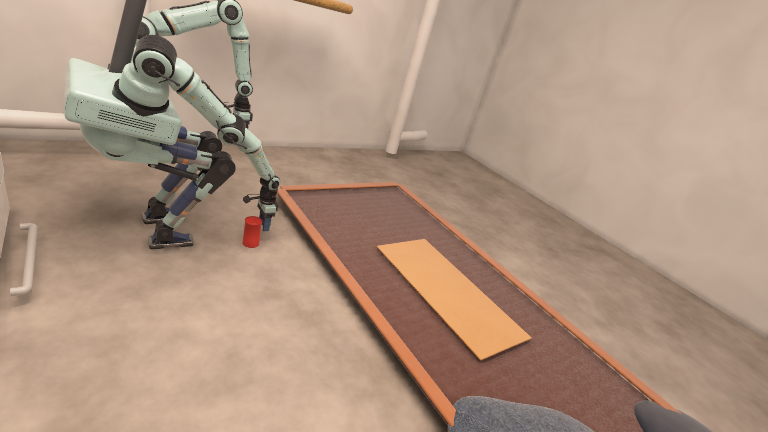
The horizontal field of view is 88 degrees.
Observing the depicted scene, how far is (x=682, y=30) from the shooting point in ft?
7.900

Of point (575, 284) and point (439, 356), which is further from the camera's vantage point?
point (575, 284)

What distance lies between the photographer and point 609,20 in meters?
2.734

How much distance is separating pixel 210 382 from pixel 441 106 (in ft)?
9.485

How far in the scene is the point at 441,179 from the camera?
3.079 meters

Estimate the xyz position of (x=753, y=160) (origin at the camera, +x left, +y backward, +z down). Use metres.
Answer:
(-2.031, -2.194, -0.305)

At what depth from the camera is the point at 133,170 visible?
6.703 feet

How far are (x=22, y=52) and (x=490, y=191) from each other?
9.439ft

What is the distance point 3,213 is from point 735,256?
11.436 feet

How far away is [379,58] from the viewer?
9.474ft

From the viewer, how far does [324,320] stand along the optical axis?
1474 mm

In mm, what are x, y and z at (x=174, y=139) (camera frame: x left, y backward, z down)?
(702, -1338, -256)

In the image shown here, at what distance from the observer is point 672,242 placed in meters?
2.533

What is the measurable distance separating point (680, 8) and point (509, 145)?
141.7cm

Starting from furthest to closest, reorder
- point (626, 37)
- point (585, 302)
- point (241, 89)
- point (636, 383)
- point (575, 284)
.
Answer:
point (626, 37) → point (575, 284) → point (585, 302) → point (241, 89) → point (636, 383)

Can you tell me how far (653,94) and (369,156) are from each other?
1.947m

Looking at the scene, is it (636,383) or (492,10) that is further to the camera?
(492,10)

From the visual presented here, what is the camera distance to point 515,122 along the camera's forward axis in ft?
11.137

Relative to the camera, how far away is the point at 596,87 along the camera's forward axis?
2837 millimetres

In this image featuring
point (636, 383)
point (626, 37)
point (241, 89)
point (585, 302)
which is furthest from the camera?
point (626, 37)

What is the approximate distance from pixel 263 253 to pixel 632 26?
272.5 centimetres

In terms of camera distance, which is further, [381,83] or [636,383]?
[381,83]

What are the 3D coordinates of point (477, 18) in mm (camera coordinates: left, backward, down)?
(-743, -3172, -1569)
